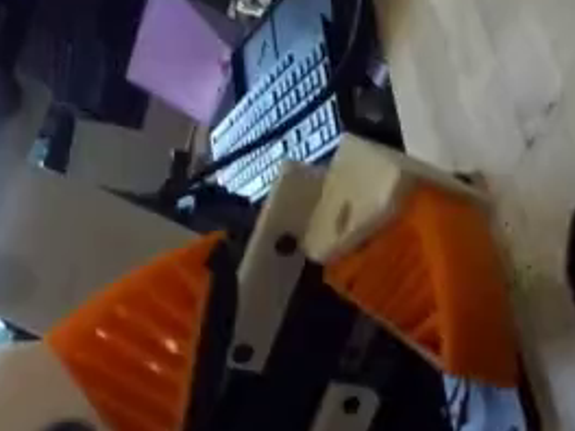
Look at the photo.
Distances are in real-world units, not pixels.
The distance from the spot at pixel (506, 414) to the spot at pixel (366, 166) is 25 centimeters.
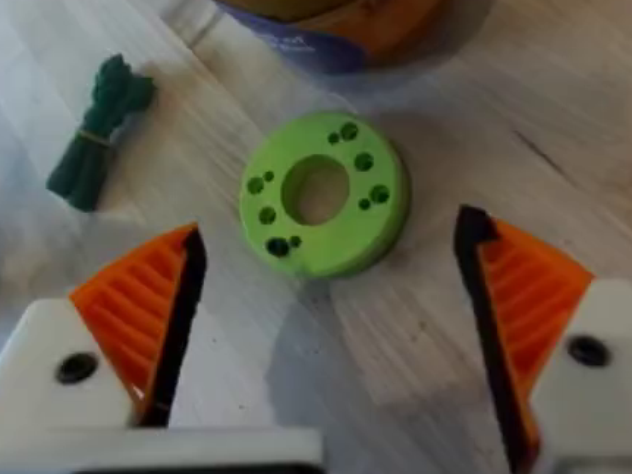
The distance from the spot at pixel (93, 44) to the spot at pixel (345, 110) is 21 centimeters.
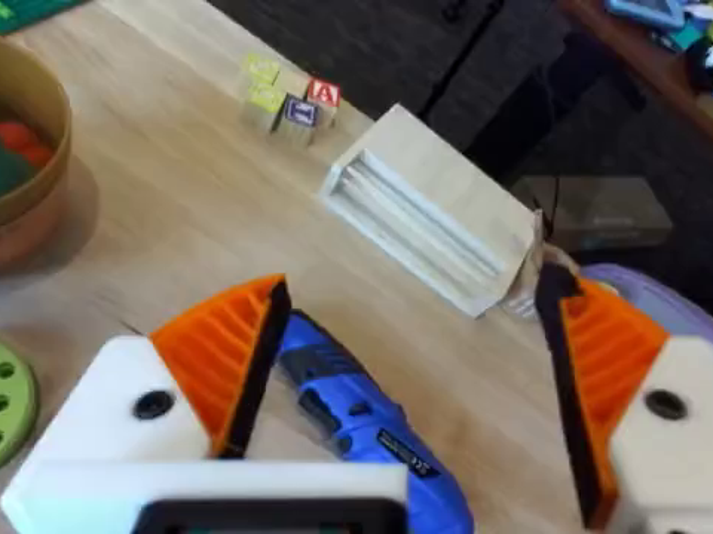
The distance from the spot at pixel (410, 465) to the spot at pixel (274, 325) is 23 centimeters.
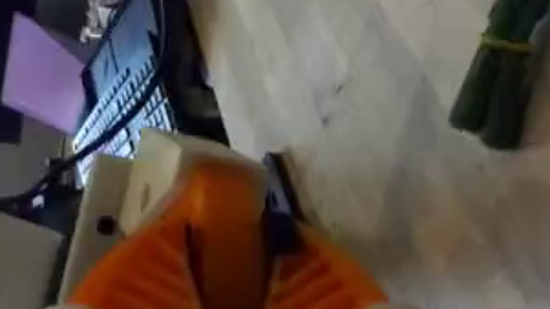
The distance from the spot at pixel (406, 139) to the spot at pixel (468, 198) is 7 centimeters.
